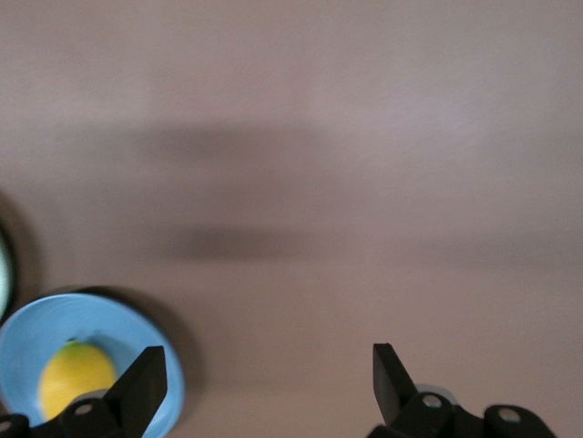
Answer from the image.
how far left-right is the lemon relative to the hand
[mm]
197 to the left
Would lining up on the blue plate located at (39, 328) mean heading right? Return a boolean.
False
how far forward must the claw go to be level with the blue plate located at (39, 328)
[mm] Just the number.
206
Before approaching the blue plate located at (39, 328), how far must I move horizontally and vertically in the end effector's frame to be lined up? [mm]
260 to the left, then 81 down
